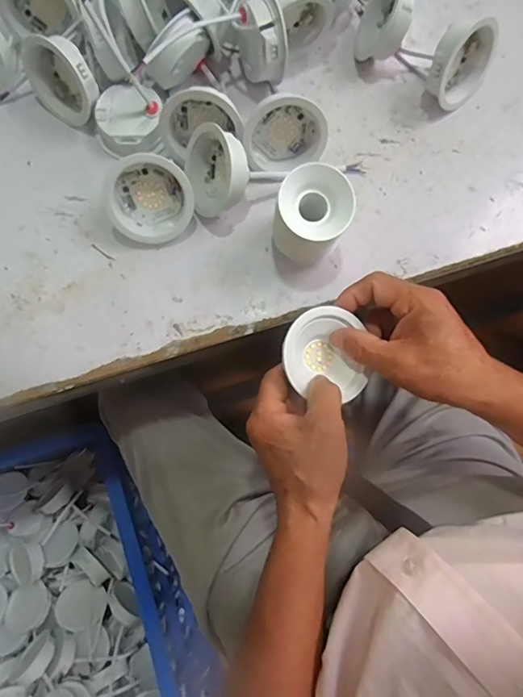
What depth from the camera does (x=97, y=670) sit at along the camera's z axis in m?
0.67

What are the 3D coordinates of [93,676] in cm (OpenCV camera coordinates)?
(-23.8, 46.4, 66.4)

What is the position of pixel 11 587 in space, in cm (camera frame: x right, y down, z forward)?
(-38.4, 36.8, 72.3)

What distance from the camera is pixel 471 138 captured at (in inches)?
17.29

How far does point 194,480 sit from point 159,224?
0.26 metres

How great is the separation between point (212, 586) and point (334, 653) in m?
0.19

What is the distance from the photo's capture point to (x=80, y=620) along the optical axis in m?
0.70

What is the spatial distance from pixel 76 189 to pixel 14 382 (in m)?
0.18

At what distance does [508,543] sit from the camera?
0.30m

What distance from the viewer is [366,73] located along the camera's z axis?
45.1 centimetres

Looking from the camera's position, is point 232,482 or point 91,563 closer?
point 232,482

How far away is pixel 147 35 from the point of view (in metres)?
0.41

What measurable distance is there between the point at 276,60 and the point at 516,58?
24.2cm

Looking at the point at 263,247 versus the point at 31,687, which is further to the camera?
the point at 31,687

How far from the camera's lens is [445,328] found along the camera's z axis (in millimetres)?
320

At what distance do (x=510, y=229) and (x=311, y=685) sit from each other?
39.0 centimetres

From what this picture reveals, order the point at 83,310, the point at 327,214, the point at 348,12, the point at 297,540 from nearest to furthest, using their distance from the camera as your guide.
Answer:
1. the point at 297,540
2. the point at 327,214
3. the point at 83,310
4. the point at 348,12

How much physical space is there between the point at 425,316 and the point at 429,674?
0.21m

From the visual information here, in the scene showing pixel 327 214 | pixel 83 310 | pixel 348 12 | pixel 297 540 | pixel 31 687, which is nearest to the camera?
pixel 297 540

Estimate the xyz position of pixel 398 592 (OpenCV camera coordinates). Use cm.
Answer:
(8.5, 15.1, 29.1)

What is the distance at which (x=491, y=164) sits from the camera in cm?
43.5

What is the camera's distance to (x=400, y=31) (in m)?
0.41

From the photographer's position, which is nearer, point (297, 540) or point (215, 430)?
point (297, 540)
